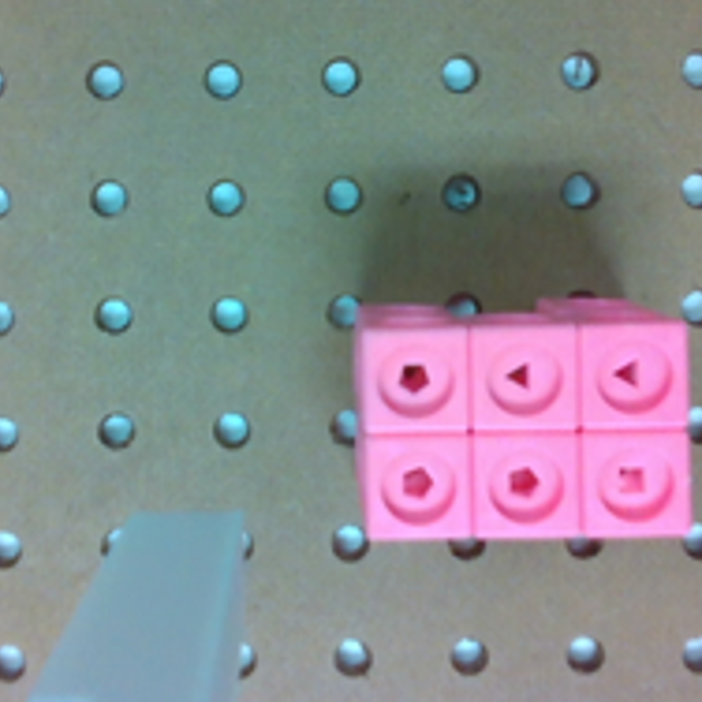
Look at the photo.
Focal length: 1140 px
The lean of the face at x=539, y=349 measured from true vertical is 76°.
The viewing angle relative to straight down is 9°.
